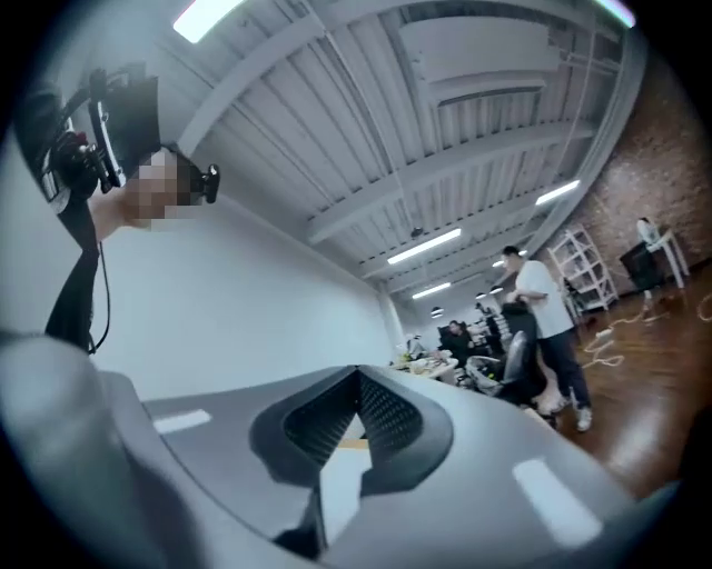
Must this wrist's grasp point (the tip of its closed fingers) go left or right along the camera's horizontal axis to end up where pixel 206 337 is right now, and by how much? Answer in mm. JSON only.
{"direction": "left", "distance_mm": 1016}

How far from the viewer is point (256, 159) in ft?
4.345

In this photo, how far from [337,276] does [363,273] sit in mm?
909

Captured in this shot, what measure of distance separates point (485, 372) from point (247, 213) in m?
2.857

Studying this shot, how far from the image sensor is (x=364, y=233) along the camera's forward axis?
2.909 m

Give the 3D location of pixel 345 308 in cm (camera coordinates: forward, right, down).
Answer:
(283.5, -20.7, 42.2)

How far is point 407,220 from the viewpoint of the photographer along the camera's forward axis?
2821 mm

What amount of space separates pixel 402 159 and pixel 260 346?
2.490 m

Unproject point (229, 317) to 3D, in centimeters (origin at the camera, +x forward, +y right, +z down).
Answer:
(109.4, -98.5, 25.9)

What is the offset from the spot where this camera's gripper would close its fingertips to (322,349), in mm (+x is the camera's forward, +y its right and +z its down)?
(1807, -420, 740)

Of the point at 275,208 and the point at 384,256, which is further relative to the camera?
the point at 384,256

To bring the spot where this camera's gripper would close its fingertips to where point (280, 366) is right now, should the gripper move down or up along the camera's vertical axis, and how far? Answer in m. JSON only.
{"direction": "down", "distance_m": 0.688}

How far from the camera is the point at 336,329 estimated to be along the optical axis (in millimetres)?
2351

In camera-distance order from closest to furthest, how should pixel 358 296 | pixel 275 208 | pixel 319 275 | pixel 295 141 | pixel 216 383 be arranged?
pixel 216 383
pixel 295 141
pixel 275 208
pixel 319 275
pixel 358 296

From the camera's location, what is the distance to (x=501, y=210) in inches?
106.85

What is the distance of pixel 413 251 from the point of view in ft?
8.461

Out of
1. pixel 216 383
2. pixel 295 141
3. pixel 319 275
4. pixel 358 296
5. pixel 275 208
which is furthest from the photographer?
pixel 358 296

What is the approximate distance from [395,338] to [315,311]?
117.04 inches

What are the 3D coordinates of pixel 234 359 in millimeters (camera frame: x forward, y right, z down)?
(994, -897, 552)

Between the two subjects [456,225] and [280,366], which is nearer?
[280,366]

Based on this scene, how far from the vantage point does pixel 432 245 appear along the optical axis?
2510 mm

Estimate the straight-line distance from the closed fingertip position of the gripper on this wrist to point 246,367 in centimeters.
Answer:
138.9

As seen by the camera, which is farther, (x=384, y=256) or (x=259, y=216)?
(x=384, y=256)

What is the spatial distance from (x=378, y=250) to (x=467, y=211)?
2034 millimetres

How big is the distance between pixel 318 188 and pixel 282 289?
4.245ft

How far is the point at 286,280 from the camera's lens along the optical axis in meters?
1.832

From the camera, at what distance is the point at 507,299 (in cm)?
125.3
